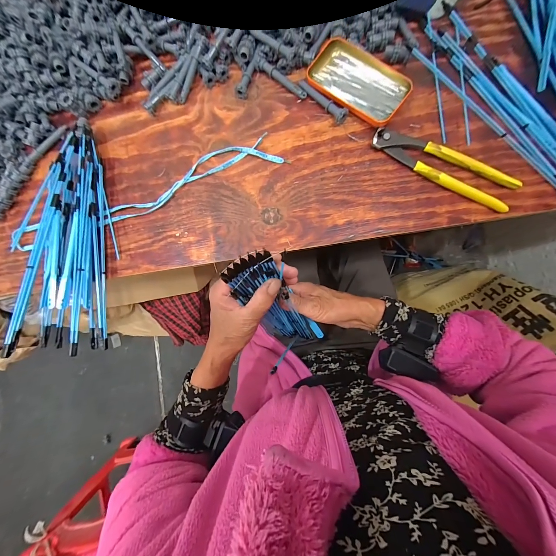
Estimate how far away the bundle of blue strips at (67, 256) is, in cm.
37.2
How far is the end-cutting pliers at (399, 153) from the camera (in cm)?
34.8
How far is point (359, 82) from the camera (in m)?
0.362
